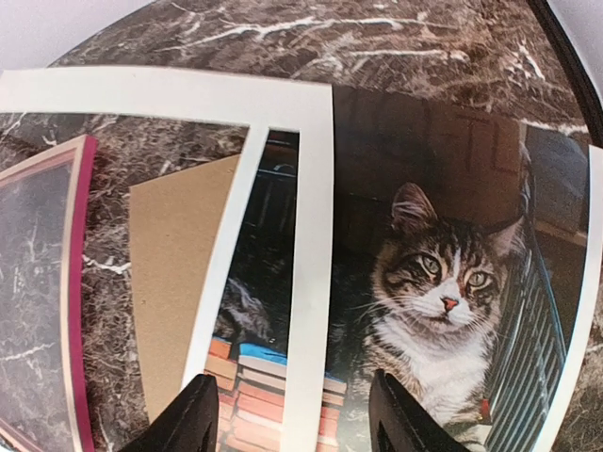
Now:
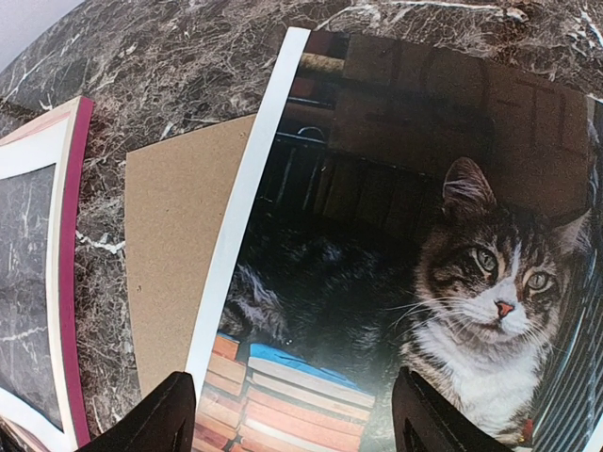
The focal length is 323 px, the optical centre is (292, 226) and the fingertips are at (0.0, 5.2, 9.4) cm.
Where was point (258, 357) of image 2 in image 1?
[247, 355]
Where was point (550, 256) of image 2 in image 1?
[487, 258]
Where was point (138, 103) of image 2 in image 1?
[138, 142]
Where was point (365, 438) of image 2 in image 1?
[341, 421]
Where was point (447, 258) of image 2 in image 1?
[398, 265]
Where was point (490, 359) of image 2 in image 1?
[441, 346]
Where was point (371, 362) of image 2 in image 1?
[340, 353]
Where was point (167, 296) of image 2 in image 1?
[168, 308]
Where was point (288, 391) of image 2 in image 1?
[273, 383]
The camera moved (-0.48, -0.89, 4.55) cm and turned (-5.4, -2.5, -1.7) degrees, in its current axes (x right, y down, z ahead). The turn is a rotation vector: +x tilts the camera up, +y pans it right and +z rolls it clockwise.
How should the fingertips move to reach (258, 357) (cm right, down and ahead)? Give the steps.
In image 1: (247, 355)
Lens distortion: small
With the camera's turn undone = (247, 355) rotated by (5.4, 2.5, 1.7) degrees = (259, 319)
Parallax in y = 319 - 357 = -38 px
Pixels from centre = 319 - 226 = 93 px
Depth = (focal length × move down - pixels from centre × move ahead) / parallax = (323 × (-0.89) - 93 × 4.55) / (-38) = (-287.47 - 423.15) / (-38) = -710.62 / (-38) = 18.7 cm
Right of the camera ≈ -2.1 cm
Down from the camera ≈ 8.0 cm
From the fingertips = (right, down, depth) - fingertips = (-2.1, 8.0, 18.7) - (0.0, 5.2, 9.4) = (-2.1, 2.8, 9.3) cm
Is that point where the fingertips would close? no
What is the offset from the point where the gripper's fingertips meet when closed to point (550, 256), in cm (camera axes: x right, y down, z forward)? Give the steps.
In image 1: (487, 258)
Lens distortion: too large to triangulate
Estimated depth ≈ 14.1 cm
Right of the camera ≈ 14.5 cm
Down from the camera ≈ 1.7 cm
From the fingertips = (right, down, depth) - fingertips = (14.5, 1.7, 14.1) - (0.0, 5.2, 9.4) = (14.5, -3.5, 4.7) cm
Is that point where the fingertips would close? no
